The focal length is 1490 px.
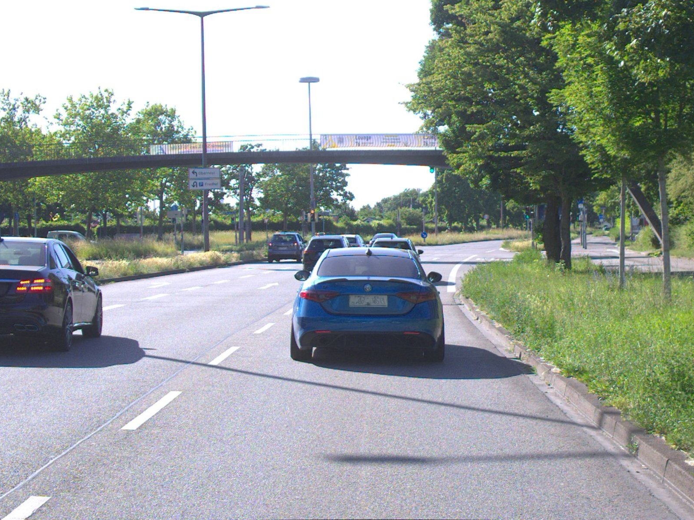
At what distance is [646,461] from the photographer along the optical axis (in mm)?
10392

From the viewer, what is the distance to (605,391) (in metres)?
13.3

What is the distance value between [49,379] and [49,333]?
2001mm

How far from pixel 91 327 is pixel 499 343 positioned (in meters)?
5.79

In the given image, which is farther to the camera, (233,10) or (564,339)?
(233,10)

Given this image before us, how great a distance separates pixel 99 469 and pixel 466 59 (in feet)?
113

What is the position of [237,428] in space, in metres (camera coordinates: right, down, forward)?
(-0.89, 1.36, 12.07)

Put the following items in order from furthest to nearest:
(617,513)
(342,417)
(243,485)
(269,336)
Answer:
(269,336), (342,417), (243,485), (617,513)

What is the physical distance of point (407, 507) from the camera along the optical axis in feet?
28.4

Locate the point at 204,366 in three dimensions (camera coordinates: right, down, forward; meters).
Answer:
(-1.67, 1.24, 17.43)

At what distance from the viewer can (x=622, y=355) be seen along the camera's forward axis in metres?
15.6

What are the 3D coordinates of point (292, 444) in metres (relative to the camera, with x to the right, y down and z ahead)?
(-0.41, 1.38, 11.22)

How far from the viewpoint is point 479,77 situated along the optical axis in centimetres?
4338

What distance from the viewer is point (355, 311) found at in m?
17.0

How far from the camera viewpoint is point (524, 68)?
142ft

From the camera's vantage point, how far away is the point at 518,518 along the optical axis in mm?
8282

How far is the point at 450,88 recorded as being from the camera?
149 ft

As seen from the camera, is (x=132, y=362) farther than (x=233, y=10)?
No

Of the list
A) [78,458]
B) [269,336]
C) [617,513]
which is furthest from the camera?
[269,336]

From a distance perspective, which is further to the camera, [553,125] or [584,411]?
[553,125]

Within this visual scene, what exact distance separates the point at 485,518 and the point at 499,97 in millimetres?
38247

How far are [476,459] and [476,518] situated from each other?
7.07 ft

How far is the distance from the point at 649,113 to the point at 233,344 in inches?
349
